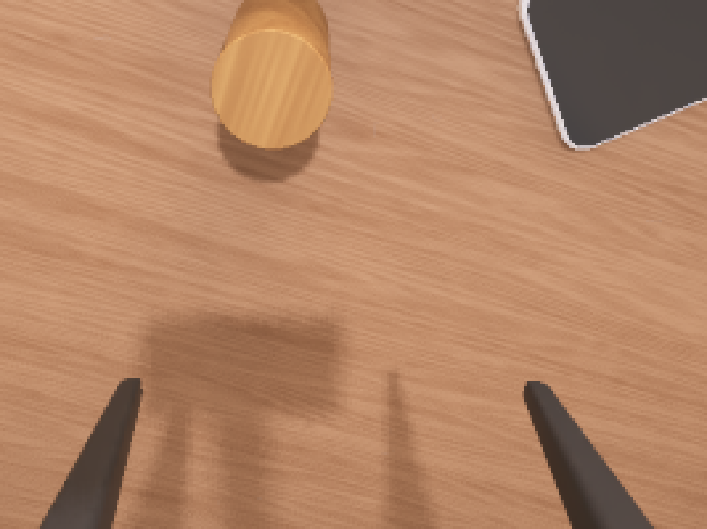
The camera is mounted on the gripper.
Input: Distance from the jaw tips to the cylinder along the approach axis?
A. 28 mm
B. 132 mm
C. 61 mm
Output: B. 132 mm
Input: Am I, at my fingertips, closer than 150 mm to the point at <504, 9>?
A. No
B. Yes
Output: A. No
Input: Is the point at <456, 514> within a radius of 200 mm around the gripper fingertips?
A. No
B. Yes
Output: A. No
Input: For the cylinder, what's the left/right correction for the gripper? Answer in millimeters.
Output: 12 mm to the left
